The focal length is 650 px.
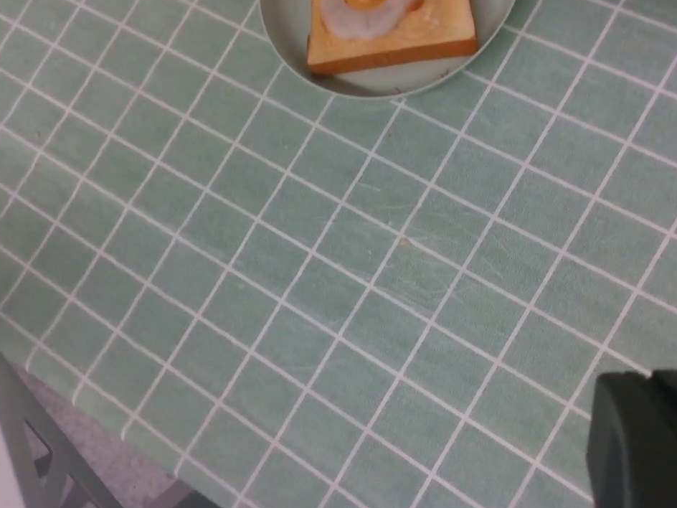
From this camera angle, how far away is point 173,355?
46.8 cm

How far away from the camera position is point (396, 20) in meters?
0.424

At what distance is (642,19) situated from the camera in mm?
421

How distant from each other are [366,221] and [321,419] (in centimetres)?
13.6

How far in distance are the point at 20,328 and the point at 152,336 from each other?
4.47 inches

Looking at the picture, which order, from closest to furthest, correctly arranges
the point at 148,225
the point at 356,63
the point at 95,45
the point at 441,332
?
the point at 441,332 → the point at 356,63 → the point at 148,225 → the point at 95,45

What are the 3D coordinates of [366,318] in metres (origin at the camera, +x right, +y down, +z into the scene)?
(0.019, 0.043, 0.431)

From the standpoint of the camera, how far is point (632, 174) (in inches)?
15.73

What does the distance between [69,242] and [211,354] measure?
0.154m

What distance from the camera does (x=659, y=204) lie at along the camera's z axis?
0.391m

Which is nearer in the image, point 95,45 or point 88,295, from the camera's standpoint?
point 88,295

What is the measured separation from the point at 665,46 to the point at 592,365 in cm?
21.2

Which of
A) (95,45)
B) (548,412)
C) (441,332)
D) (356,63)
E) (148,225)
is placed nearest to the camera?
(548,412)

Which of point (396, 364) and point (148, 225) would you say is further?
point (148, 225)

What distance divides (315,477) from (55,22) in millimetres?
440

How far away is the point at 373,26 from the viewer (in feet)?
1.407

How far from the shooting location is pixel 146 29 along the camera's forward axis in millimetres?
547

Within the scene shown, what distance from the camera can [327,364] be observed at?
0.431 m

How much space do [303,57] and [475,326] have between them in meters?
0.231

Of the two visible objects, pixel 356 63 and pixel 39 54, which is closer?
pixel 356 63

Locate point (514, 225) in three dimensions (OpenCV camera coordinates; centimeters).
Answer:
(11.4, -1.8, 41.5)

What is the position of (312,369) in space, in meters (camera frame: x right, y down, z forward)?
(-0.017, 0.077, 0.434)

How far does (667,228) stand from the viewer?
38.6 cm
